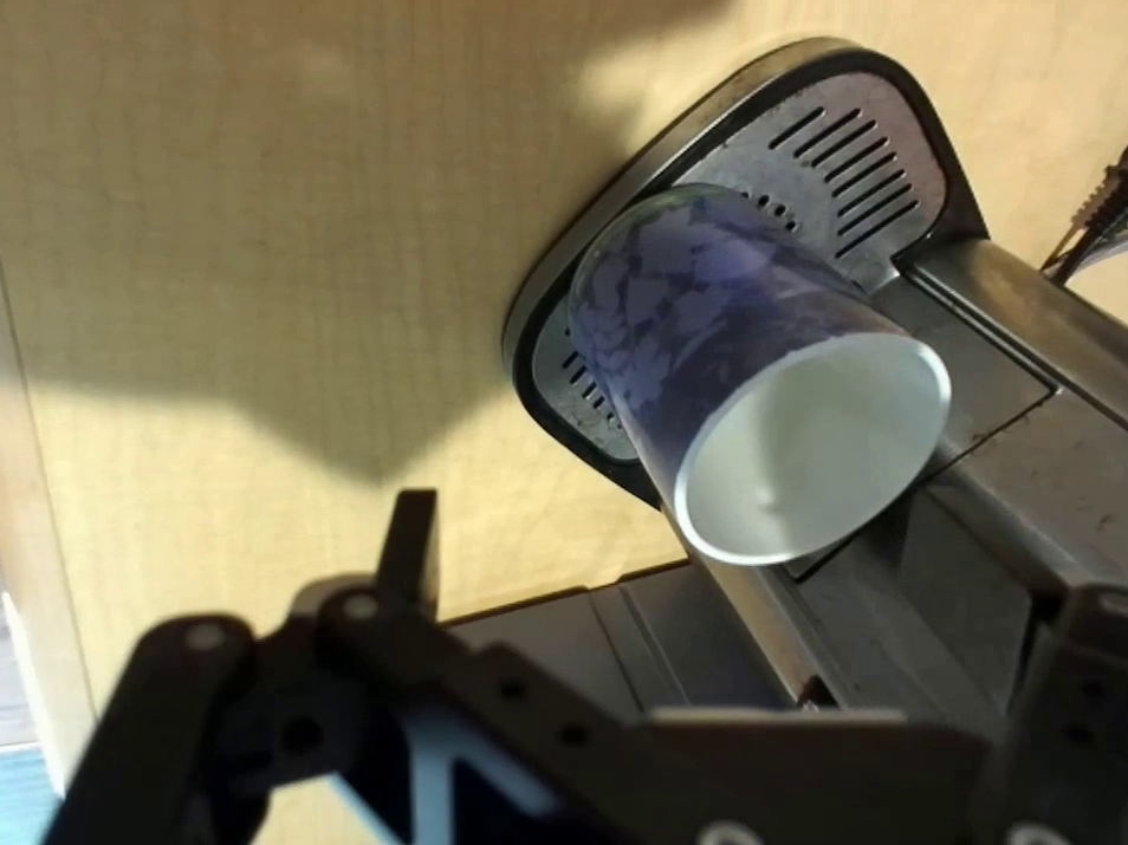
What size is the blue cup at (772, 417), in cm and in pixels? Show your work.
Physical size ≈ 12.0 cm
Edges: (581, 261), (883, 507)
Size in pixels = √((883 - 581)² + (507 - 261)²) = 390 px
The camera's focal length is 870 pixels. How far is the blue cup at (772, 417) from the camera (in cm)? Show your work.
Depth = focal length · physical size / size in pixels = 870 · 12.0 / 390 = 26.8 cm
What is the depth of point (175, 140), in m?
0.24
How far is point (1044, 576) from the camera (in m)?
0.13
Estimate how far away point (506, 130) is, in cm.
27.0
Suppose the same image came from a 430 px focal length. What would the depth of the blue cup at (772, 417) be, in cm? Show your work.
Depth = focal length · physical size / size in pixels = 430 · 12.0 / 390 = 13.2 cm
